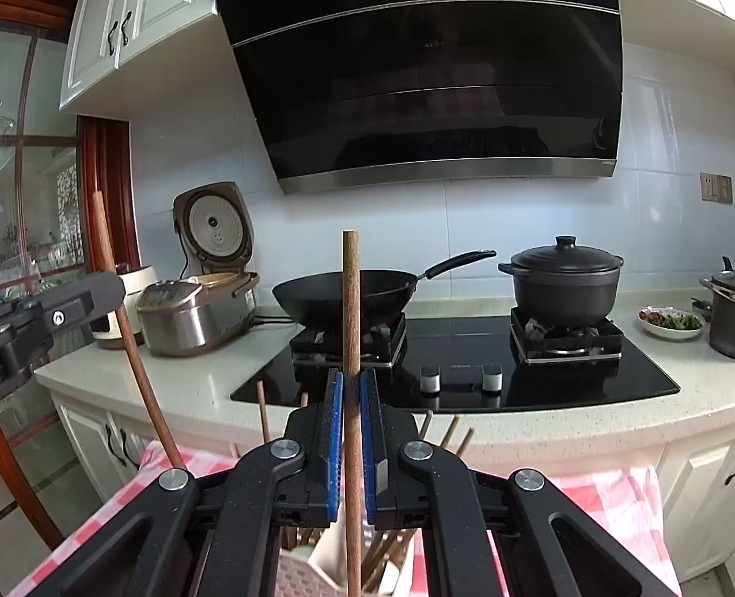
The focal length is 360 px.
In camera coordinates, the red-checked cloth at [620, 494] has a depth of 35.3 cm.
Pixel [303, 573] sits 22.7 cm from the camera.
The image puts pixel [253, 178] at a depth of 102.5 cm.
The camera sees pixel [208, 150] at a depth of 103.3 cm.
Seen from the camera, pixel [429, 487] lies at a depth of 6.8 cm.
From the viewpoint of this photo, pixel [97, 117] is 98.1 cm away.
